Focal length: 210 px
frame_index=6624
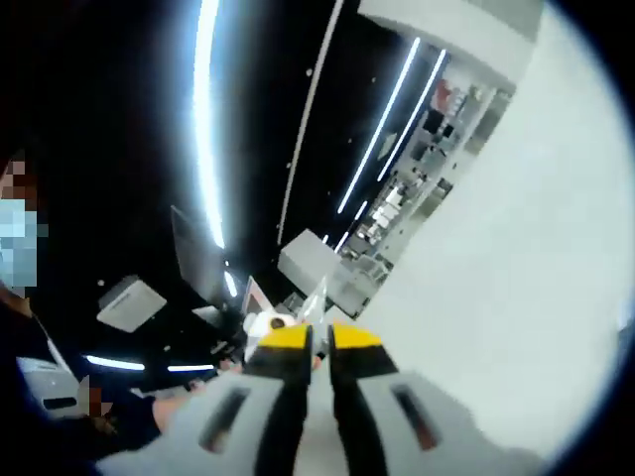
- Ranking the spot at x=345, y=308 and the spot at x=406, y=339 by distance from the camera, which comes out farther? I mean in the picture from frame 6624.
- The spot at x=345, y=308.
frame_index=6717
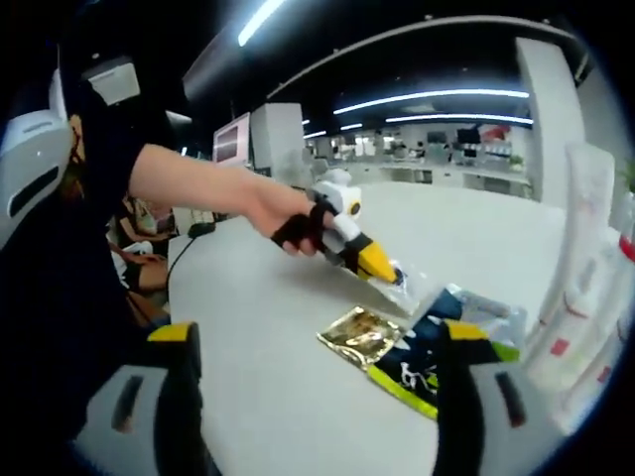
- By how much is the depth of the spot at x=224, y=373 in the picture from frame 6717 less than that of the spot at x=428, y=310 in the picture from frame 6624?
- 14 cm.
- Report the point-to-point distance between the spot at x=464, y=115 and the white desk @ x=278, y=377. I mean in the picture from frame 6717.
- Approx. 574 cm.
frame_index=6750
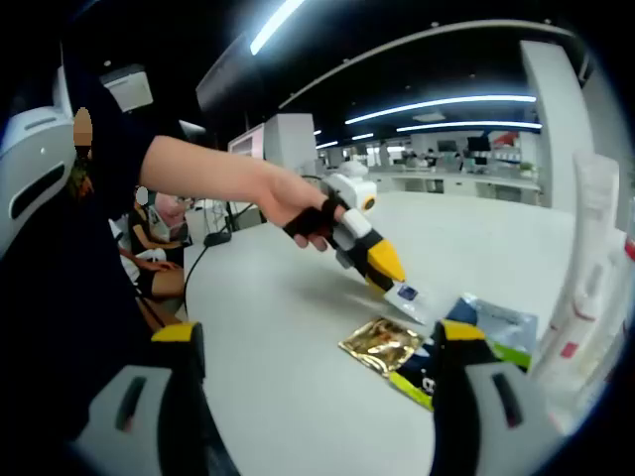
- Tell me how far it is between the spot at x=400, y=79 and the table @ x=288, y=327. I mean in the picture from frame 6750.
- Approx. 429 cm.
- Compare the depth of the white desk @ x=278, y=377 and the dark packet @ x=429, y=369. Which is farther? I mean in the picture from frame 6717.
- The white desk.
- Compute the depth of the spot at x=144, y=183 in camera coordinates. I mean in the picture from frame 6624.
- Approx. 152 cm.
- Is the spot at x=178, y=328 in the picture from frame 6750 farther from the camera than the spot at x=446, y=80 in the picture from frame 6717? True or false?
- False.
